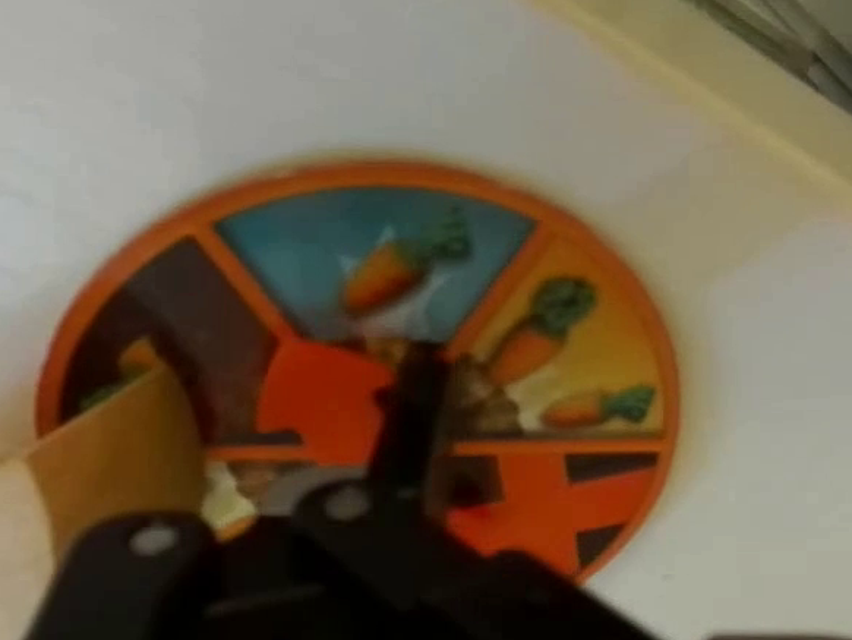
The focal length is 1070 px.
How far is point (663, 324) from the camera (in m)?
0.165
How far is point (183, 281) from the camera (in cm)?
14.8
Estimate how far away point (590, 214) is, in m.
0.152
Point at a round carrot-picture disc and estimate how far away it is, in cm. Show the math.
Position in the image: (372, 261)
Opposite edges: (79, 293), (677, 403)
Apparent size = √((677 − 79)² + (403 − 293)²) = 608 px
Real size ≈ 9.1 cm
Depth = focal length × real size ÷ apparent size = 1070 × 9.1 ÷ 608 = 16.0 cm
